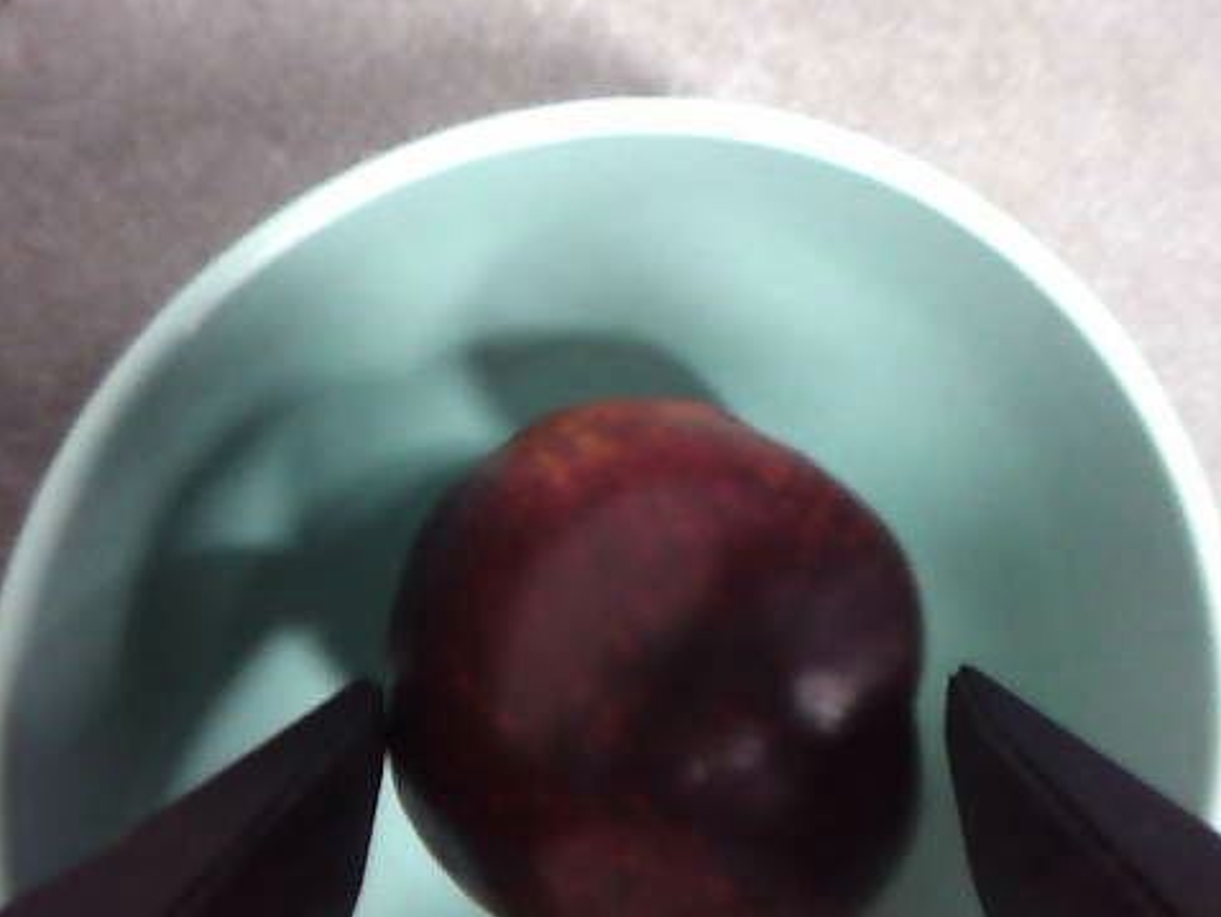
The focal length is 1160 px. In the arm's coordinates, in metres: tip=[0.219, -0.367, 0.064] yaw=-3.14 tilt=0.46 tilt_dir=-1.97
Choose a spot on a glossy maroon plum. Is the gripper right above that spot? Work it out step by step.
Glossy maroon plum: pixel (657, 683)
Going straight down, the gripper lands at: (680, 706)
Error right in the image ≈ -0.007 m
Error up in the image ≈ 0.006 m
Image right, in the arm's axes = (cos(yaw), sin(yaw)) = (cos(-3.14), sin(-3.14)) = (-1.000, -0.002)
Image up, in the arm's axes = (-sin(yaw), cos(yaw)) = (0.002, -1.000)
Move = error right × image right + error up × image up = -0.007 × (-1.000, -0.002) + 0.006 × (0.002, -1.000) = (0.007, -0.006) m
Target = tip + move = (0.219, -0.367) + (0.007, -0.006) = (0.226, -0.373) m
Distance to move = √(0.007² + (-0.006)²) = 0.009 m
Lined up (within 0.02 m)? 0.009 < 0.02, so yes
